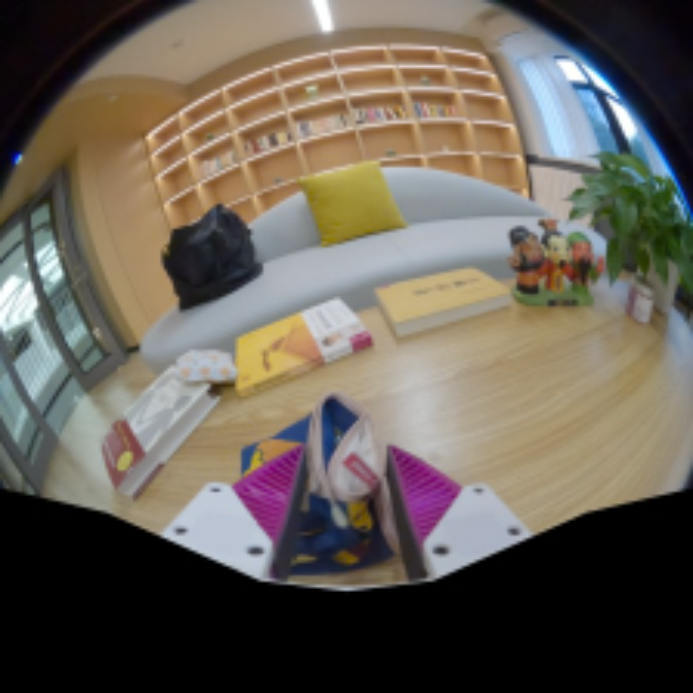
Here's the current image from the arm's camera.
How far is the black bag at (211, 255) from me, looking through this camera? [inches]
About 33.1 inches from the camera.
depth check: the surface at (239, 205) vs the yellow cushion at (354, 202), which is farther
Looks like the surface at (239, 205).
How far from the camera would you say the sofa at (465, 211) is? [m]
The sofa at (465, 211) sits about 1.169 metres away.
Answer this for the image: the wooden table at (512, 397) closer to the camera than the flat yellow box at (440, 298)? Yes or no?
yes
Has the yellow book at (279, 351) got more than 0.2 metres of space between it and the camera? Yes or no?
yes
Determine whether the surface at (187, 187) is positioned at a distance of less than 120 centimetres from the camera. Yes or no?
no
